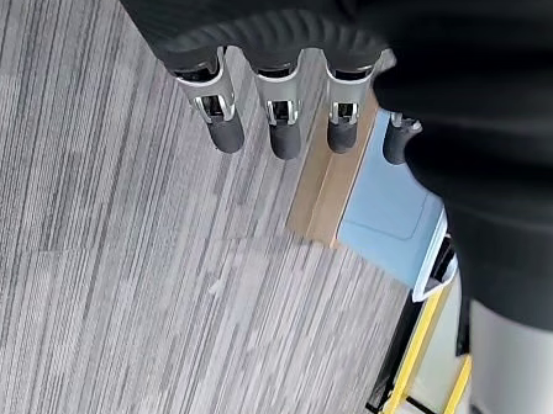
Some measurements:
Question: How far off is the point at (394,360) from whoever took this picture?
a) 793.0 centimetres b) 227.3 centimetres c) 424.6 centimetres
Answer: b)

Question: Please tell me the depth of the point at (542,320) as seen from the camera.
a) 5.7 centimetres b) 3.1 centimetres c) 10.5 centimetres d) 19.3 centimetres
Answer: a)

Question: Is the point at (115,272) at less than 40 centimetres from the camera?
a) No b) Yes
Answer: a)

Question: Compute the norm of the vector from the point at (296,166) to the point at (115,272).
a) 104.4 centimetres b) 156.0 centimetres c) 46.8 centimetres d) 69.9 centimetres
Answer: c)

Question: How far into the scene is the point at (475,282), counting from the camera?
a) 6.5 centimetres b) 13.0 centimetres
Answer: a)

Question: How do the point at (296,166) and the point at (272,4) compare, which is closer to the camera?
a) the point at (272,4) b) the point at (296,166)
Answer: a)

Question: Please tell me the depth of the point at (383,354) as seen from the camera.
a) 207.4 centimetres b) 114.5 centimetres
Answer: a)

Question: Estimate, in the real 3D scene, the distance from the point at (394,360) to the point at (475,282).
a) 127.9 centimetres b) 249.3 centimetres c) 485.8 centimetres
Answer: b)

